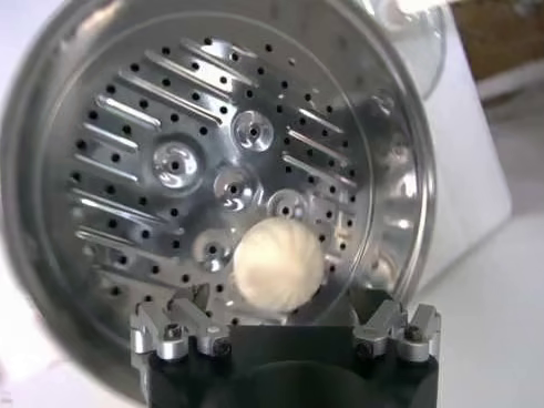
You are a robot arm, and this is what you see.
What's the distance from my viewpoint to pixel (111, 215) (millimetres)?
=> around 262 mm
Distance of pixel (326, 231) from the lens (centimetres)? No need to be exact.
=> around 34 cm
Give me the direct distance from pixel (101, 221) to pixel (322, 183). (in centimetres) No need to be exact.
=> around 19 cm
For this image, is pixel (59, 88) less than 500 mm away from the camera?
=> yes
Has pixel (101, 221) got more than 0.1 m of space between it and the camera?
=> yes
